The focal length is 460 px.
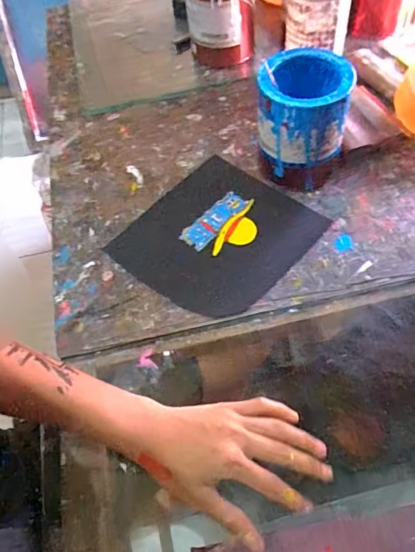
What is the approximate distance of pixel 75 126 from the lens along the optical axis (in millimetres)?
716

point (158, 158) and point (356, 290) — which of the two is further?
point (158, 158)

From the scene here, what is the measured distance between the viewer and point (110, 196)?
25.00 inches

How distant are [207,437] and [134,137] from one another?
0.475 metres

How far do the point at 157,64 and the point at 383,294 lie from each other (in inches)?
23.49

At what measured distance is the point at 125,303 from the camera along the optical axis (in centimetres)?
54.0

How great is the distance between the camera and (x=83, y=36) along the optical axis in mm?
895

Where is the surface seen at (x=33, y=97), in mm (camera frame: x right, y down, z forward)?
(-560, -574, 1473)

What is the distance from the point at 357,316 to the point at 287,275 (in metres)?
0.093

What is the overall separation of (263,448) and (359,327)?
0.186m

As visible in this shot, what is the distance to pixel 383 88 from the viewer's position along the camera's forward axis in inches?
28.80

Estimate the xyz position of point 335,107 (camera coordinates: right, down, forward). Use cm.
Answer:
(14.2, -18.8, 50.8)

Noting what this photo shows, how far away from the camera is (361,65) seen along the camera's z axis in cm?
71.8

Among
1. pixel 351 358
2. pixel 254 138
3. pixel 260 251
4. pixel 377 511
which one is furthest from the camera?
pixel 254 138

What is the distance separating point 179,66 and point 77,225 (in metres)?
0.362

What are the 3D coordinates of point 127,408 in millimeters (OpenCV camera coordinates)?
(-73, 122, 418)

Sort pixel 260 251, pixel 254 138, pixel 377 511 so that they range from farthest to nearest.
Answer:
pixel 254 138
pixel 260 251
pixel 377 511

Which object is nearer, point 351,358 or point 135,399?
point 135,399

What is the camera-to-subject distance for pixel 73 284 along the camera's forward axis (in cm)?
56.0

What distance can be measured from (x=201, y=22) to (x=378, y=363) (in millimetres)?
571

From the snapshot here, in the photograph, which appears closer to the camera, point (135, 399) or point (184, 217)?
point (135, 399)

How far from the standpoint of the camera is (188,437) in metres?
0.395

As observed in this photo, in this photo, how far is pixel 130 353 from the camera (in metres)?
0.508
